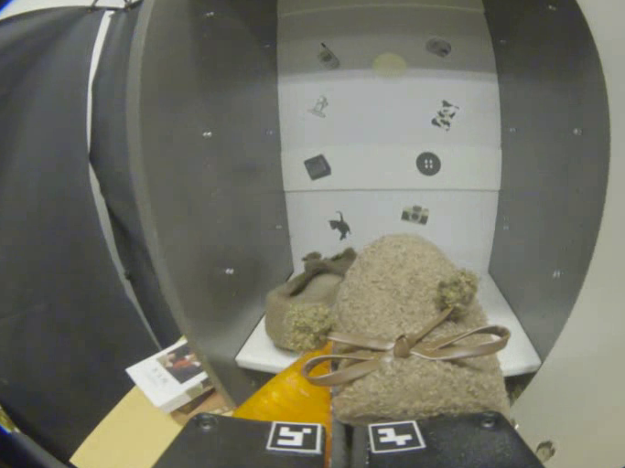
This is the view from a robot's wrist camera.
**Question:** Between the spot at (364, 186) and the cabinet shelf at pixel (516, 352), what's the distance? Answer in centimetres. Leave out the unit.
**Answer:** 32.5

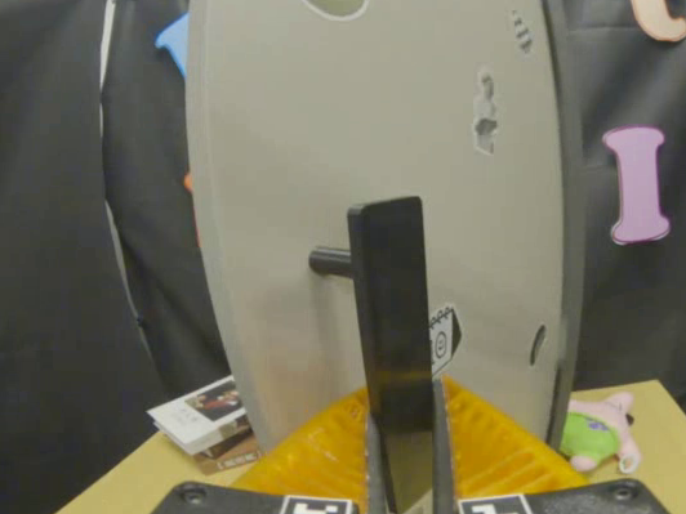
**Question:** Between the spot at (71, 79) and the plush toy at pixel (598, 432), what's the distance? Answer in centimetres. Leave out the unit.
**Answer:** 152.5

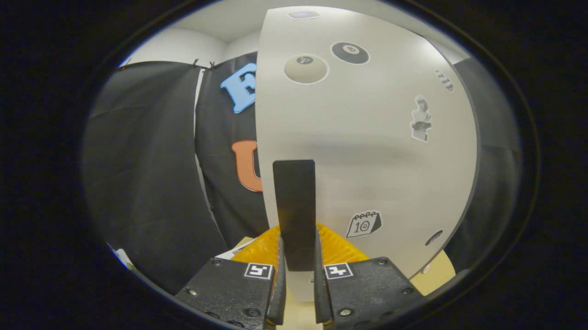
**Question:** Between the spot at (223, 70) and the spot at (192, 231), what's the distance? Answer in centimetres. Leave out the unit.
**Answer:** 123.8

